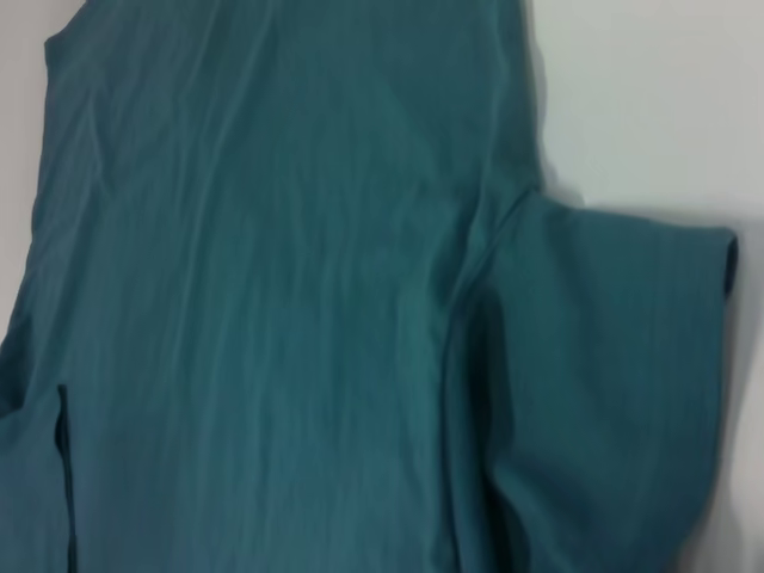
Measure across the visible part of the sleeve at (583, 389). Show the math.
Actual span ≈ 9.0 cm
Edge pixels: (456, 377), (720, 403)
Apparent span = √((720 − 456)² + (403 − 377)²) = 265 px
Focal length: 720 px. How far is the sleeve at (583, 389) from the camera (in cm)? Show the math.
Depth = focal length × actual span / apparent span = 720 × 9.0 / 265 = 24.5 cm
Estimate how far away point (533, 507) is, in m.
0.24
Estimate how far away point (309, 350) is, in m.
0.34
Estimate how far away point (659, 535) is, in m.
0.21
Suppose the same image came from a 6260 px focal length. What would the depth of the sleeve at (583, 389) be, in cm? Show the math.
Depth = focal length × actual span / apparent span = 6260 × 9.0 / 265 = 212.6 cm
